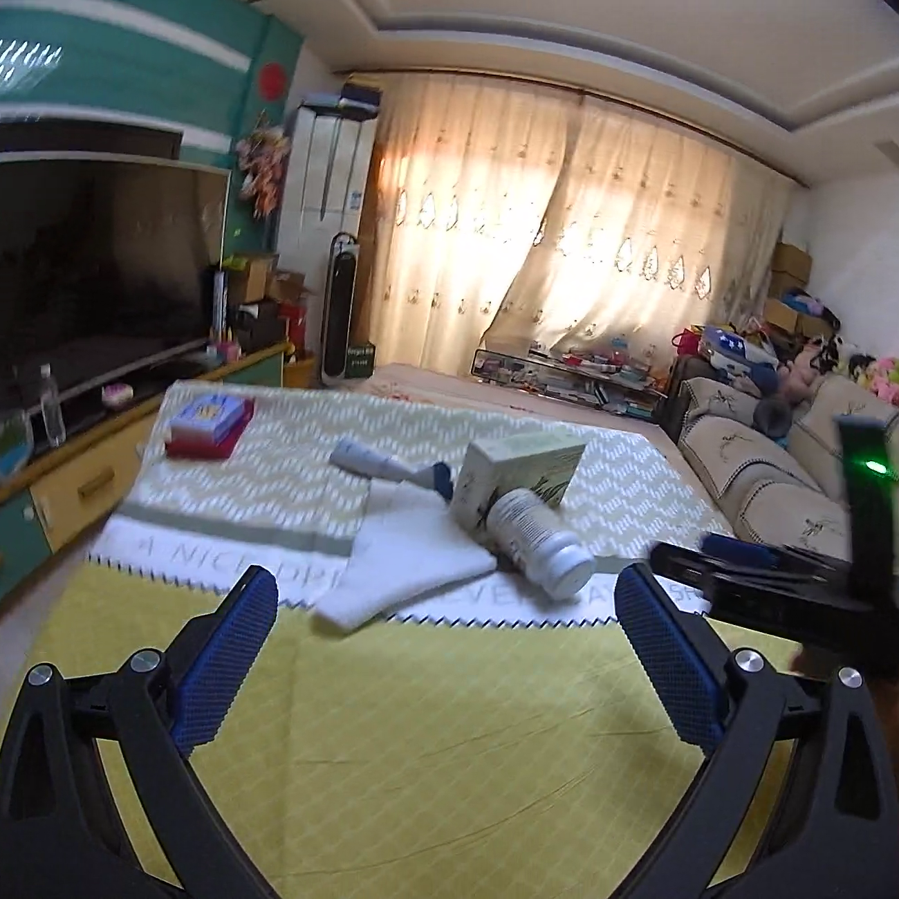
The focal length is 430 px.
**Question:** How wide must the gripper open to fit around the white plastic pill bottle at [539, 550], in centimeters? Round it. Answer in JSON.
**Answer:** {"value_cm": 4}

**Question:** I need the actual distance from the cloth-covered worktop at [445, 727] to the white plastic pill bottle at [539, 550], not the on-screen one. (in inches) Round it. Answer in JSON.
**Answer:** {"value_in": 5}

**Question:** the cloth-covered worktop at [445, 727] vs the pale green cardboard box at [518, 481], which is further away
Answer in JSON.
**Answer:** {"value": "pale green cardboard box"}

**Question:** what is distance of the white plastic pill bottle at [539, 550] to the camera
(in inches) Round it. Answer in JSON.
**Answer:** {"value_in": 11}

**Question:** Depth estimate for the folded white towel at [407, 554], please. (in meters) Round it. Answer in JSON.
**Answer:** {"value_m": 0.29}

